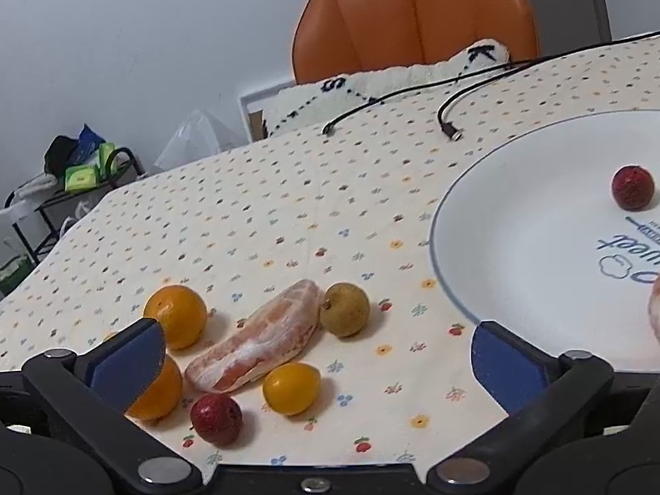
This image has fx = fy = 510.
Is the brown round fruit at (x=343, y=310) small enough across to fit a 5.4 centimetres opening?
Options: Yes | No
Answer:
Yes
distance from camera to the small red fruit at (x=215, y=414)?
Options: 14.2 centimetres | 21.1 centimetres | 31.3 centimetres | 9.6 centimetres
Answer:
21.1 centimetres
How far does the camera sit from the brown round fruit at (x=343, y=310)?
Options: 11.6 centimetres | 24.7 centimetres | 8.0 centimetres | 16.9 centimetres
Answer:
24.7 centimetres
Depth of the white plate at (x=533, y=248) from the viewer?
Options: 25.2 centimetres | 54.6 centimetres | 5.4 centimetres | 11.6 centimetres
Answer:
25.2 centimetres
